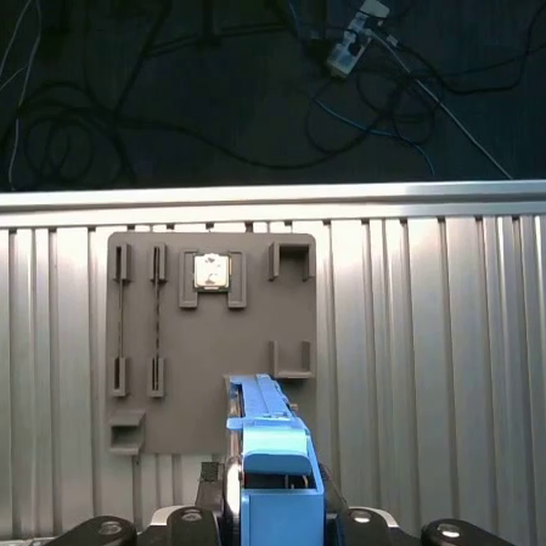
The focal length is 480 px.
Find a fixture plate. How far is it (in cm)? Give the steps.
Pixel: (207, 353)
Endpoints: (106, 343), (316, 345)
Apparent span = sqrt((316 - 106)**2 + (345 - 343)**2) = 210 px
True span ~ 20.1 cm
Depth = focal length * true span / apparent span = 480 * 20.1 / 210 = 45.9 cm
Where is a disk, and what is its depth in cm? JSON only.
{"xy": [212, 271], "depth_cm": 46.4}
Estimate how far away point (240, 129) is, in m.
1.302
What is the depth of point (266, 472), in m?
0.118
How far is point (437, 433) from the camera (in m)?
0.478
